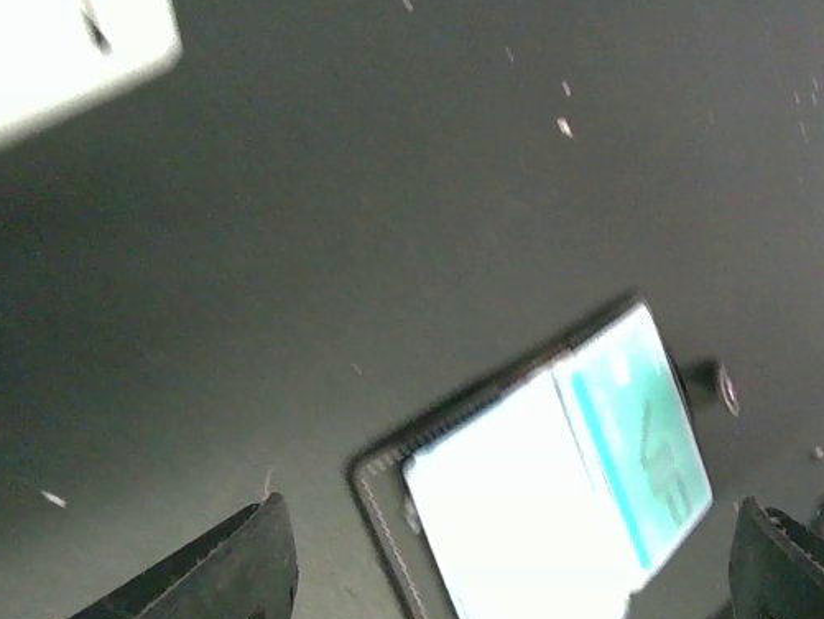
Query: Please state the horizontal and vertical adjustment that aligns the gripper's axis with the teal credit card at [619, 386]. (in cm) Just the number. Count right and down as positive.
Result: 3.9, 6.0
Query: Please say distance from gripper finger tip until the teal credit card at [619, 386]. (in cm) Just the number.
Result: 15.8
